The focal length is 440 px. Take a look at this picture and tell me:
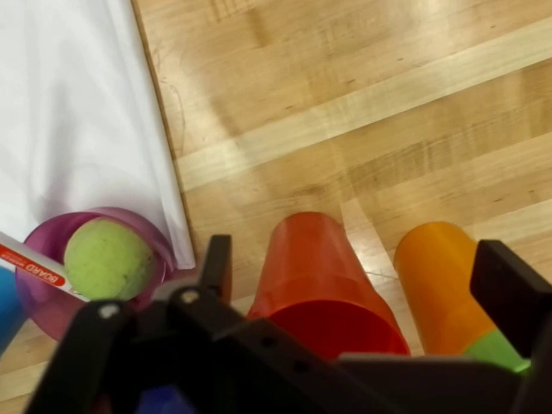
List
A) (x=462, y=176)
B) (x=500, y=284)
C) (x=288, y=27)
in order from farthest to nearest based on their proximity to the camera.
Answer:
(x=462, y=176)
(x=288, y=27)
(x=500, y=284)

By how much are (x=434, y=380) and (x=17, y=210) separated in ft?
1.19

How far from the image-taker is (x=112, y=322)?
10.2 cm

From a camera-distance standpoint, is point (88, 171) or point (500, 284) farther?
point (88, 171)

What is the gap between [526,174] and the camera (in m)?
0.34

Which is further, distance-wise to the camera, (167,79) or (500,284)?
(167,79)

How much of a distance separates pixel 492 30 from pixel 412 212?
14.0 centimetres

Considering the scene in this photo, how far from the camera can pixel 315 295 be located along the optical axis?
225mm

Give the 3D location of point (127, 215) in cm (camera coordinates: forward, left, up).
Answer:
(33.3, 11.2, -0.7)

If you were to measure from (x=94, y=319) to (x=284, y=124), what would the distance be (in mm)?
249

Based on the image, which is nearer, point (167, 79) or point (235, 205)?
point (167, 79)

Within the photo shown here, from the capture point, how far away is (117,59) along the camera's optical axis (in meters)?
0.32

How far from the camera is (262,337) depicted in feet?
0.31

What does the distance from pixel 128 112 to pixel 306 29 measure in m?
0.14

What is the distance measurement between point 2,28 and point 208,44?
0.483 feet

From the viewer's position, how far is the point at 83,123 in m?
0.34

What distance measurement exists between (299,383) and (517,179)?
317mm

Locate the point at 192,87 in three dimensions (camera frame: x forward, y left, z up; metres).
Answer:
(0.326, 0.062, 0.089)

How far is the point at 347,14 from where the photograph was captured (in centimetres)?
30.9

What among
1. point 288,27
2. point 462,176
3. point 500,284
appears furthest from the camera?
point 462,176

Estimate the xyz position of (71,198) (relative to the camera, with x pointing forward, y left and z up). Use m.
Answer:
(0.353, 0.163, 0.007)

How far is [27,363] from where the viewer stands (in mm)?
406

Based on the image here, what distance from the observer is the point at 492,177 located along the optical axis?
0.34m
